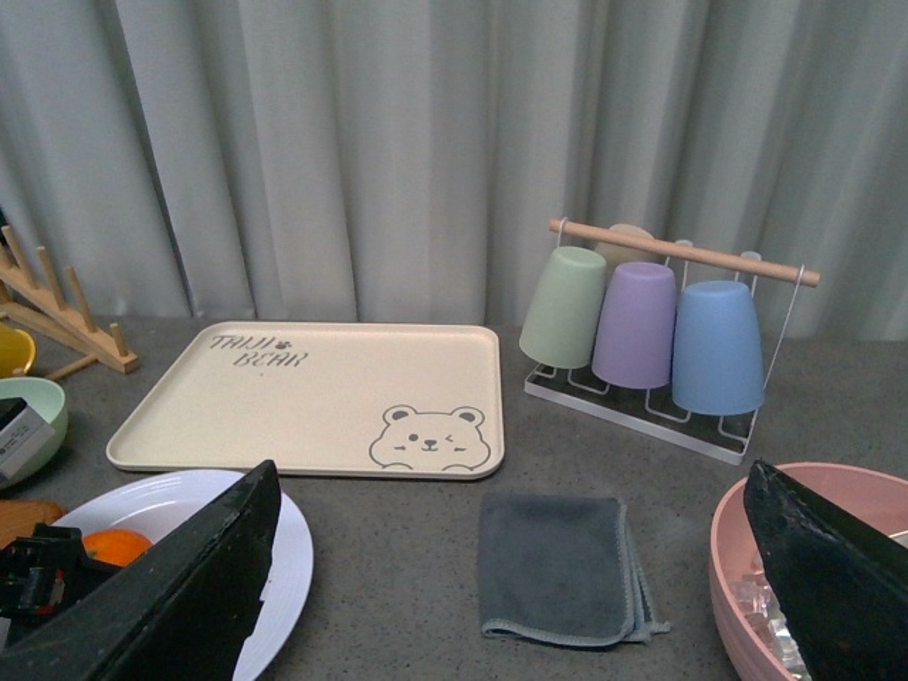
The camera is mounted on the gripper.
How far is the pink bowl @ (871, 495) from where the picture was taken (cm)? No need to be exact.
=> 39 centimeters.
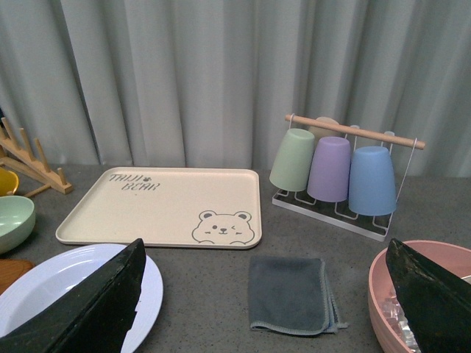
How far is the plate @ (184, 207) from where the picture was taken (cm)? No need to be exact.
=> 63 centimeters.
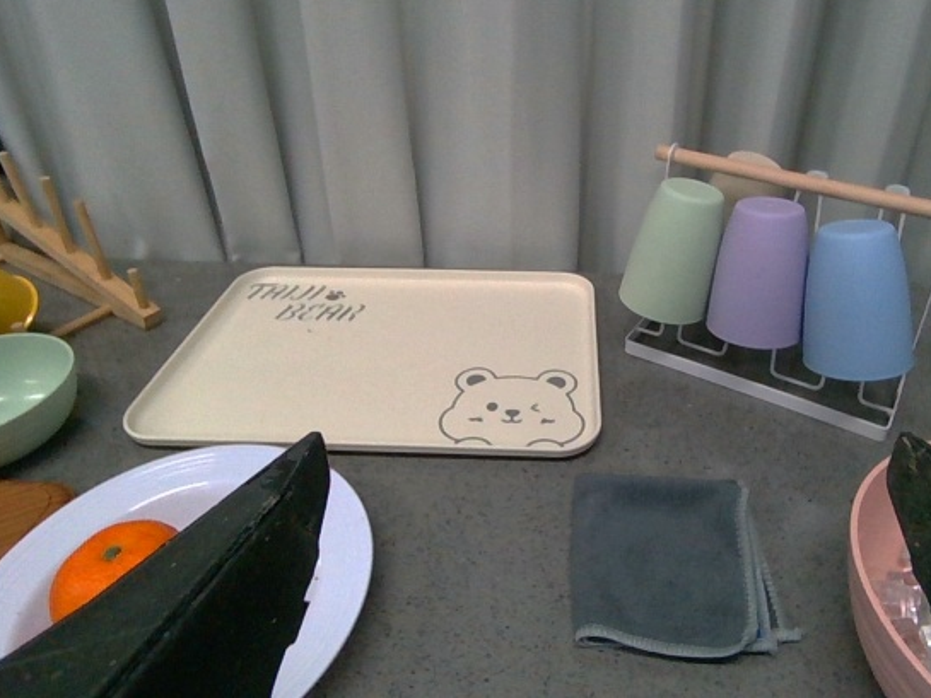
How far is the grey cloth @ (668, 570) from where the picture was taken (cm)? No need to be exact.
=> 42 centimeters.
